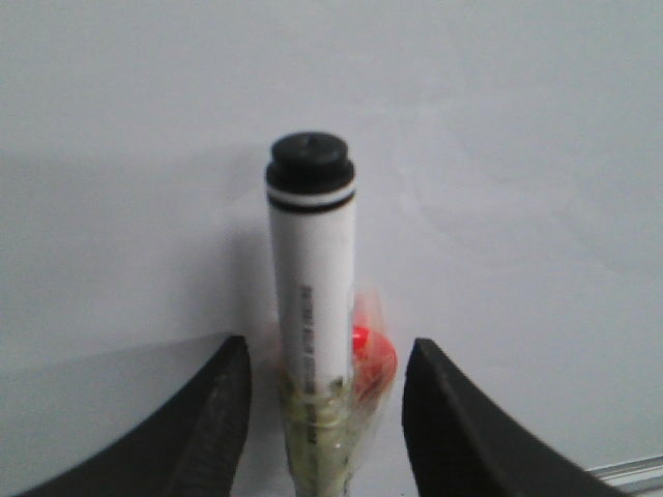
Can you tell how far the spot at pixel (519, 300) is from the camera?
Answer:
Somewhere near 14.6 cm.
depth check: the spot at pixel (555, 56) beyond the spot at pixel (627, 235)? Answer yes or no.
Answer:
No.
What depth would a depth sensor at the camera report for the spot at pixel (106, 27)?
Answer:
That's 8.3 cm.
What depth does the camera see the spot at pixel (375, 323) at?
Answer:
About 13.7 cm from the camera.
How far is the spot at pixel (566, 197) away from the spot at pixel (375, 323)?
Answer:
Roughly 5.8 cm in a straight line.
